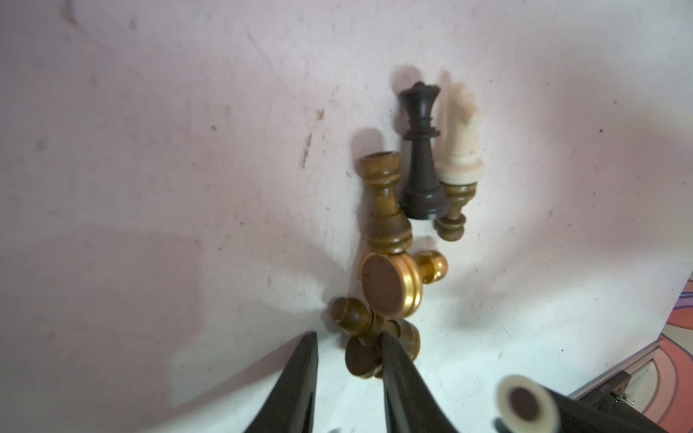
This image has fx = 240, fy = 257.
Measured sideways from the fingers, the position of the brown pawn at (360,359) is 0.5 centimeters to the right.
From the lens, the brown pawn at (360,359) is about 9.9 centimeters away.
